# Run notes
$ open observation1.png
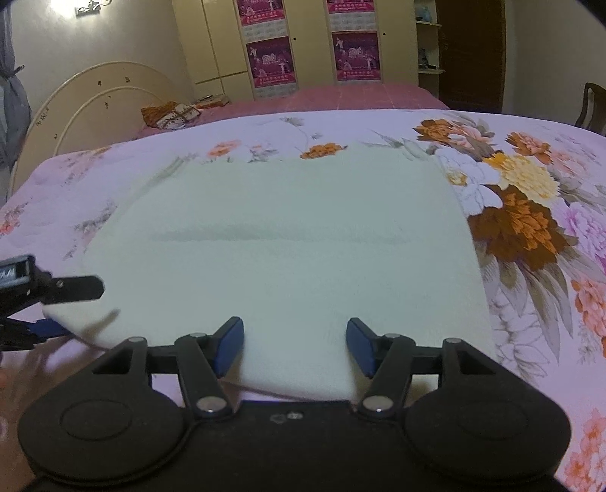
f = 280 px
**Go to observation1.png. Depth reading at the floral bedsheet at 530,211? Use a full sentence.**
Along the camera's viewing axis, the floral bedsheet at 530,211 is 21.7 cm out.

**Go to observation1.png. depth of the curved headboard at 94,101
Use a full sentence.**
From where the picture was taken, the curved headboard at 94,101 is about 115.1 cm away.

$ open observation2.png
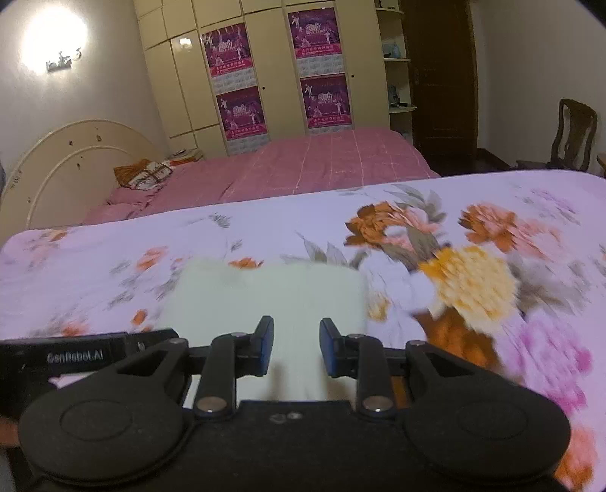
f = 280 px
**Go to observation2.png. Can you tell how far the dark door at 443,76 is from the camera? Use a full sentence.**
The dark door at 443,76 sits 222.4 cm from the camera.

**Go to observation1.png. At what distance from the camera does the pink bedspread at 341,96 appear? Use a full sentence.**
Seen from the camera, the pink bedspread at 341,96 lies at a depth of 149.6 cm.

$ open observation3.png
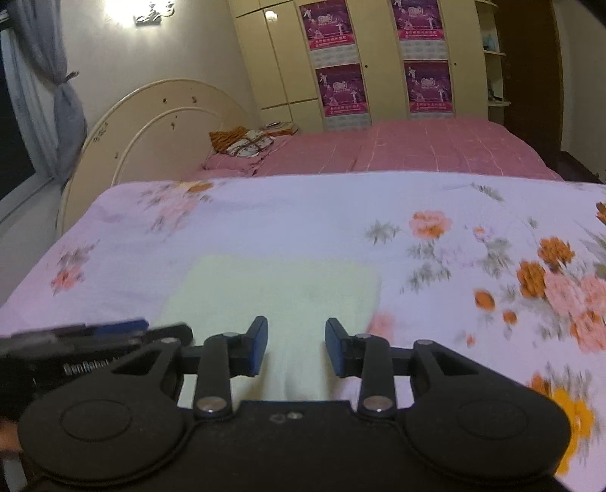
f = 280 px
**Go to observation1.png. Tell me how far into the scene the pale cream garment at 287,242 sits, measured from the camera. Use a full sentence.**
The range from the camera to the pale cream garment at 287,242 is 20.3 cm.

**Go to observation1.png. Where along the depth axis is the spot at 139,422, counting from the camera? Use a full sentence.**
Relative to the camera, the spot at 139,422 sits at a depth of 4.5 cm.

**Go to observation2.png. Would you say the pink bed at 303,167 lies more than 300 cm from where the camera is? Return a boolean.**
False

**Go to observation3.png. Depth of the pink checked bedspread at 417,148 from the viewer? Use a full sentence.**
From where the picture was taken, the pink checked bedspread at 417,148 is about 121.8 cm away.

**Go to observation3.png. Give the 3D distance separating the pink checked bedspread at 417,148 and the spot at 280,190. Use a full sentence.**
The 3D distance between the pink checked bedspread at 417,148 and the spot at 280,190 comes to 105.5 cm.

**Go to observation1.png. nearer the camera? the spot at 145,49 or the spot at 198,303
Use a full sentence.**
The spot at 145,49 and the spot at 198,303 differ in depth, and the closer of them is the spot at 198,303.

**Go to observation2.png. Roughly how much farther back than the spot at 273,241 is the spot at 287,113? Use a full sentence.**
The extra depth of the spot at 287,113 over the spot at 273,241 is 186.1 cm.

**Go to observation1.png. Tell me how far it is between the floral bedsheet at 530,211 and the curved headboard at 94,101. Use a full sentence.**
The actual distance between the floral bedsheet at 530,211 and the curved headboard at 94,101 is close to 193.3 cm.

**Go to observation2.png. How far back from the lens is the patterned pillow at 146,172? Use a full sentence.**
Seen from the camera, the patterned pillow at 146,172 lies at a depth of 176.6 cm.

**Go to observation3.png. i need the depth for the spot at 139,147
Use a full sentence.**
Looking through the camera, the spot at 139,147 is about 117.6 cm away.

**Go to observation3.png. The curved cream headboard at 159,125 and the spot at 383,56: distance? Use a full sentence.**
The segment joining the curved cream headboard at 159,125 and the spot at 383,56 has a length of 180.6 cm.

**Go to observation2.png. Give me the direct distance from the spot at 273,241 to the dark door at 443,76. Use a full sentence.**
The Euclidean distance from the spot at 273,241 to the dark door at 443,76 measures 307.7 cm.

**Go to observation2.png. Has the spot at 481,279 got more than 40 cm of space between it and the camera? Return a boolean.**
False

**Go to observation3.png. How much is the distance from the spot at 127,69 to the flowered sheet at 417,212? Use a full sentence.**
The straight-line distance between the spot at 127,69 and the flowered sheet at 417,212 is 159.5 cm.

